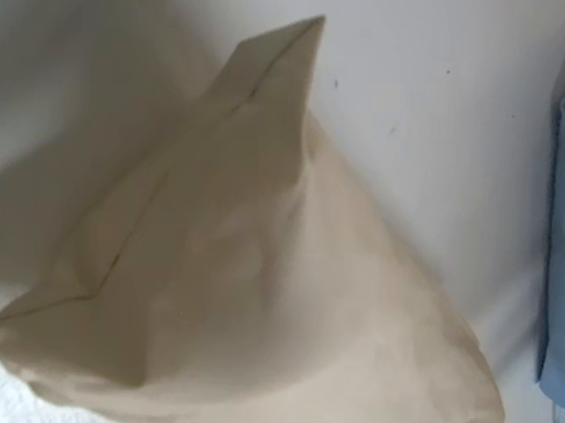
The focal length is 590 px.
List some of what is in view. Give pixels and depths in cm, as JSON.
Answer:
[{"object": "cream sleeve", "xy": [255, 311], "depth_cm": 9.8}]

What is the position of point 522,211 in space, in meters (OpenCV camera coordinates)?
(0.103, 0.000, 0.276)

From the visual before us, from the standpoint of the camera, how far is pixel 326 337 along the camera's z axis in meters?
0.111

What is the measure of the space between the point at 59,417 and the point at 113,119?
2.47 inches

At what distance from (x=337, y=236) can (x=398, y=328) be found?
0.038 m

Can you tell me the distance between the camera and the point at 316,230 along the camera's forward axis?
10.2 centimetres

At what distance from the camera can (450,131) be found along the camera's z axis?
215 millimetres

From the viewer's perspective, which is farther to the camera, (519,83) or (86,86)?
(519,83)

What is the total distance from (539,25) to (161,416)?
213mm

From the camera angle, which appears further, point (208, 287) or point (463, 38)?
point (463, 38)

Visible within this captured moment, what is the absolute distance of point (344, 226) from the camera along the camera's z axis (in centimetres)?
11.3

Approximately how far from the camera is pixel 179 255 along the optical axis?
0.313 feet

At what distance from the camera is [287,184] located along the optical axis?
9.6cm

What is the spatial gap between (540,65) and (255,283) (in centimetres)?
20.0

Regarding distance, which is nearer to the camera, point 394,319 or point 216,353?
point 216,353

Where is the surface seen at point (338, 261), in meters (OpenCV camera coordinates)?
(0.009, 0.009, 0.110)

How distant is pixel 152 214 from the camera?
10.0cm

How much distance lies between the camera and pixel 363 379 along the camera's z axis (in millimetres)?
128
